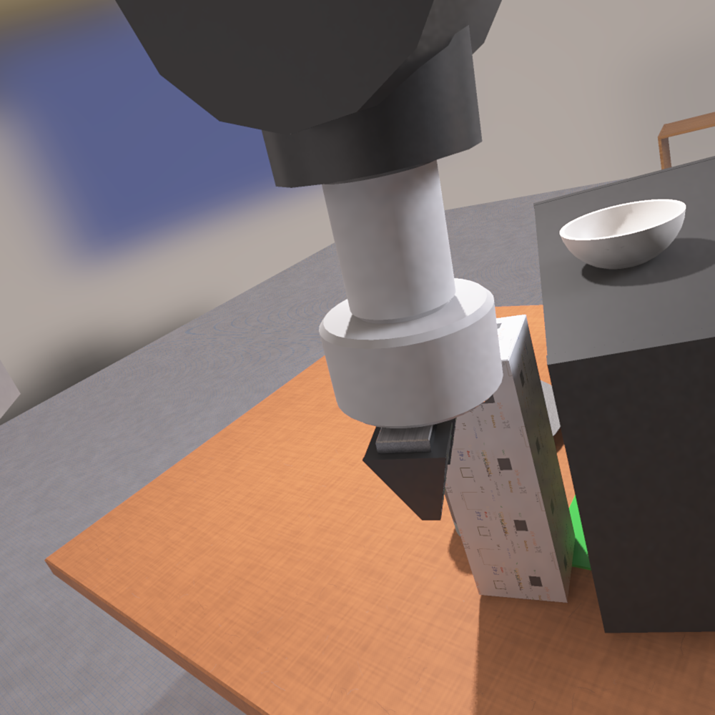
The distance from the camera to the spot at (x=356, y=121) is 184mm.
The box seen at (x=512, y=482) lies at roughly 407mm from the camera.
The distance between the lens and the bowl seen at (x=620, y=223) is 464mm.
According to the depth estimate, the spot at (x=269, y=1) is 160mm from the camera.
